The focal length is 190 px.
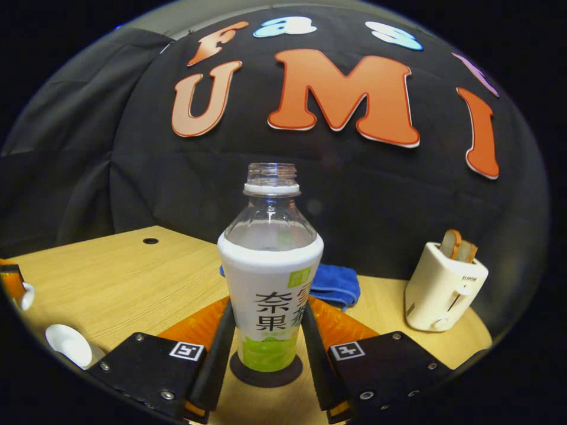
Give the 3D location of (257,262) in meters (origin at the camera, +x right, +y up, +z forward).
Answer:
(-0.011, -0.026, 0.082)

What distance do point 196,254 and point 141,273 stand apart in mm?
173

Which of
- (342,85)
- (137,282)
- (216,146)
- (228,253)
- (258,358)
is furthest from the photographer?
(216,146)

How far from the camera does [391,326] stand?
0.25 metres

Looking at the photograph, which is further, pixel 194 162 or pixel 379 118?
pixel 194 162

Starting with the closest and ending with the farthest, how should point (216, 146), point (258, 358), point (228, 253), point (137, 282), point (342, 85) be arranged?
point (228, 253), point (258, 358), point (137, 282), point (342, 85), point (216, 146)

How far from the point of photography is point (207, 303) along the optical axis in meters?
0.28

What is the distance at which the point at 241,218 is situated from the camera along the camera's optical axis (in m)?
0.10

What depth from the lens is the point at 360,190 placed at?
1.329ft

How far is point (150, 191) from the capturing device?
593 mm

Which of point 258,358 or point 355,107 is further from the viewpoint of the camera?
point 355,107

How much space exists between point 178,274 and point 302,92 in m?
0.58

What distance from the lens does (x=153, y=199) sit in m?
0.60

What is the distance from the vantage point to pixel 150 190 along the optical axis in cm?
59.2

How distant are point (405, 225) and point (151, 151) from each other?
868 millimetres

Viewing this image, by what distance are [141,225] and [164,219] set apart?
156 millimetres

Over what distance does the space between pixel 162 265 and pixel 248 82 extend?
616 millimetres

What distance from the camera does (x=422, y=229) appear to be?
1.214 feet

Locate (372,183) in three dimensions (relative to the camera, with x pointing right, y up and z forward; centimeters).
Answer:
(20.1, 7.3, 39.2)

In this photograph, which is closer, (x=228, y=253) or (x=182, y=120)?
(x=228, y=253)

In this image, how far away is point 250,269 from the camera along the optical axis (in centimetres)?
8.3

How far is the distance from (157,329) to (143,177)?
65.2 centimetres

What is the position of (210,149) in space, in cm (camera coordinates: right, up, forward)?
(-21.1, 21.3, 50.4)
